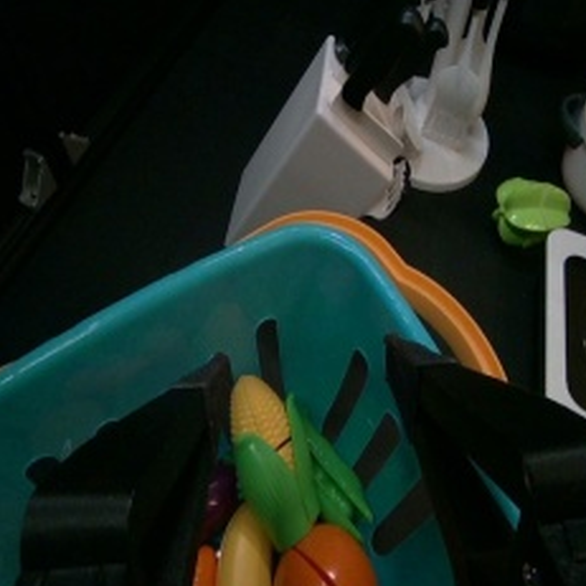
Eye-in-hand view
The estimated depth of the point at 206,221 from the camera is 0.380 m.
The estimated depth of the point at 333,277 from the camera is 0.214 m.
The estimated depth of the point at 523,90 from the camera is 0.477 m.
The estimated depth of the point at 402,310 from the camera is 0.192 m.
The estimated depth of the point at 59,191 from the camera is 0.384 m.
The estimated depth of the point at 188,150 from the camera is 0.422 m.
